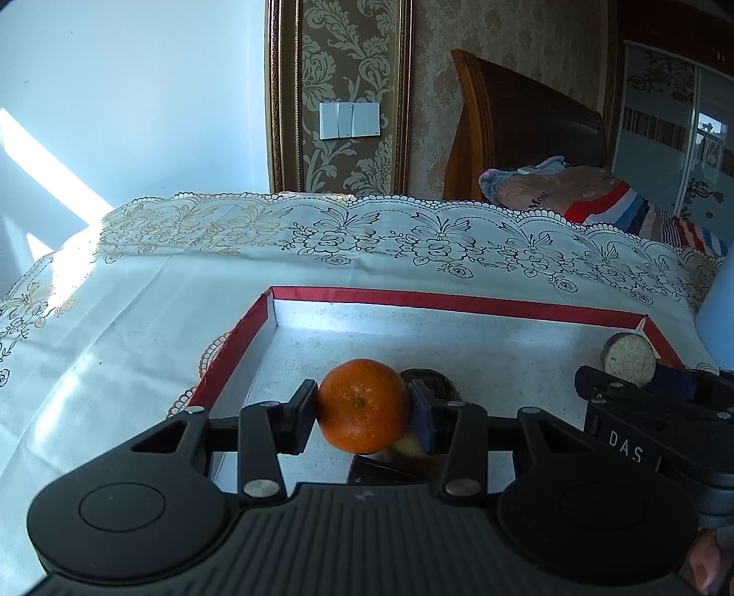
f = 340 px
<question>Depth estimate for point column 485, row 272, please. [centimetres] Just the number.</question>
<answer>33.7</answer>
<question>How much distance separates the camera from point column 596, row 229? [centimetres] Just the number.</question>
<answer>45.1</answer>
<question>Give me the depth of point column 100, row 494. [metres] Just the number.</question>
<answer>0.046</answer>
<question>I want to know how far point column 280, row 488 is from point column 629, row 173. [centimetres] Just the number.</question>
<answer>384.0</answer>
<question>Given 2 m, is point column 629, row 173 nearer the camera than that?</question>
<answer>No</answer>
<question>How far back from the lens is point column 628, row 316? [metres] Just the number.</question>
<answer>0.226</answer>
